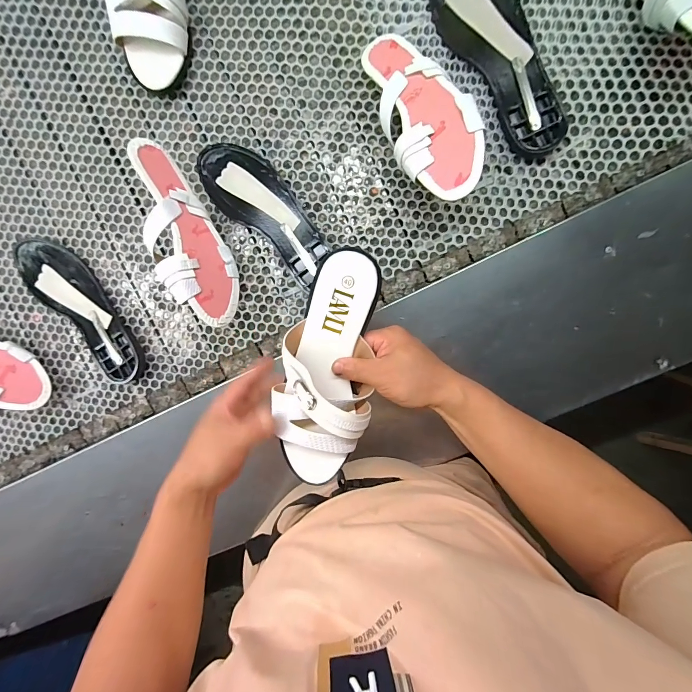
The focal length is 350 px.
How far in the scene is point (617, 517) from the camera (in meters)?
0.28

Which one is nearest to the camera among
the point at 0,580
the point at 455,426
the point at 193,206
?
the point at 455,426

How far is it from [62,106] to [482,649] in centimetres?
74.6

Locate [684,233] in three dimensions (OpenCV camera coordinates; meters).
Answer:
(0.422, -0.141, 0.443)

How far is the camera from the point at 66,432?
0.54 meters

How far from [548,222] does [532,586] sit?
430mm

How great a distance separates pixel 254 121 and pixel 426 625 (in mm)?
564

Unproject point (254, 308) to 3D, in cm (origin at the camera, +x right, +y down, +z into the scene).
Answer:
(-13.4, -5.5, 50.4)

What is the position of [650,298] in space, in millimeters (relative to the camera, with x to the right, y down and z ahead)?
(390, -60, 454)

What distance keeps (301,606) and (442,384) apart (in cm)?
21.7

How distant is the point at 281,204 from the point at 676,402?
4.318ft

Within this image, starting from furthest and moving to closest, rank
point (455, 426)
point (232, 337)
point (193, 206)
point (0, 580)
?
point (0, 580)
point (232, 337)
point (193, 206)
point (455, 426)

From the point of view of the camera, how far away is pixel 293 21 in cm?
44.6

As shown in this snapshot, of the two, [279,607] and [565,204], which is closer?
[279,607]

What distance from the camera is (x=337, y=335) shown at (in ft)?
1.16

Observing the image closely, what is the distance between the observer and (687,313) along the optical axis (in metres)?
0.45

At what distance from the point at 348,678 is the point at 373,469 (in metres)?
0.21

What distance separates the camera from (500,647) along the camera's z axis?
0.595 ft

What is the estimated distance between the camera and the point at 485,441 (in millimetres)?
333

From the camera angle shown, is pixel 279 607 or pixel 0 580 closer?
pixel 279 607

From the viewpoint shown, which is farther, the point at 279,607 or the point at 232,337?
the point at 232,337

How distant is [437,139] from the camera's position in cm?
39.2

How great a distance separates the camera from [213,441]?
34.0 centimetres
